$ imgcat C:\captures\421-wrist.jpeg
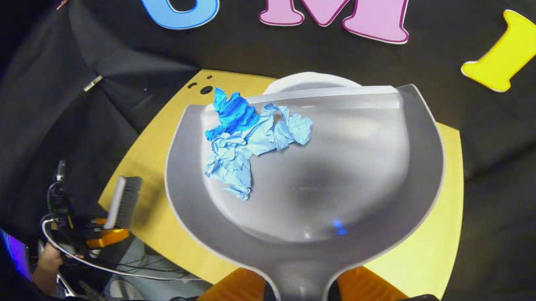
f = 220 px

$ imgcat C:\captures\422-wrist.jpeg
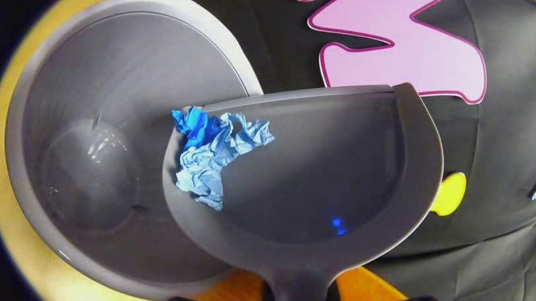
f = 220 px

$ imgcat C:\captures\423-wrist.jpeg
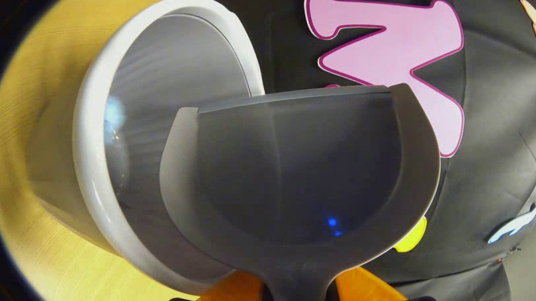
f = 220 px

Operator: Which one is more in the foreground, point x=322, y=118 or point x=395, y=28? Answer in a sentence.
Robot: The closer one is point x=322, y=118.
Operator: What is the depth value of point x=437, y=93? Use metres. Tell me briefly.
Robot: Close to 0.315 m.
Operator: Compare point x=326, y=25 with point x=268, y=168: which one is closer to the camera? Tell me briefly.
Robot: Closer: point x=268, y=168
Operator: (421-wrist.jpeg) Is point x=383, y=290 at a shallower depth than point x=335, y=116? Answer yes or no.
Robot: Yes.
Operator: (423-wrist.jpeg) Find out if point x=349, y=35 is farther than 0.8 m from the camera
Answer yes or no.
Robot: No.
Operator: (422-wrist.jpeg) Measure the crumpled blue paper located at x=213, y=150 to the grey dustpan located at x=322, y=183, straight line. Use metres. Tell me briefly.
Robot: 0.085 m or so.
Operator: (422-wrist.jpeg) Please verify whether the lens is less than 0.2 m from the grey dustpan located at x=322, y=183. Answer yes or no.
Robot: Yes.
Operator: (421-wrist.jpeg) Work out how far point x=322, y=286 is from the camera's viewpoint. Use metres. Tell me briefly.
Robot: Somewhere near 0.082 m.
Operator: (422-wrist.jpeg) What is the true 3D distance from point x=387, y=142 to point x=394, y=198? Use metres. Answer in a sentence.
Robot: My estimate is 0.046 m.
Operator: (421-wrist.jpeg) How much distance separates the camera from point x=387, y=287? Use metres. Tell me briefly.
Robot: 0.068 m or so.
